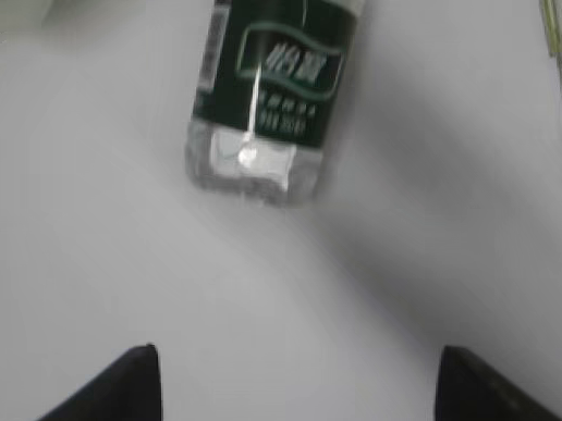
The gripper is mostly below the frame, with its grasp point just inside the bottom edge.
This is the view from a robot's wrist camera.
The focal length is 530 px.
So how far away from us is the bottle at x=277, y=53 in this picture?
(1) 5.2 cm (2) 37.7 cm (3) 19.4 cm (4) 10.0 cm
(3)
The bottle at x=277, y=53: lateral and vertical shift needed to align the TCP?
(1) left by 0.6 cm / up by 7.0 cm (2) left by 0.6 cm / down by 7.0 cm
(1)
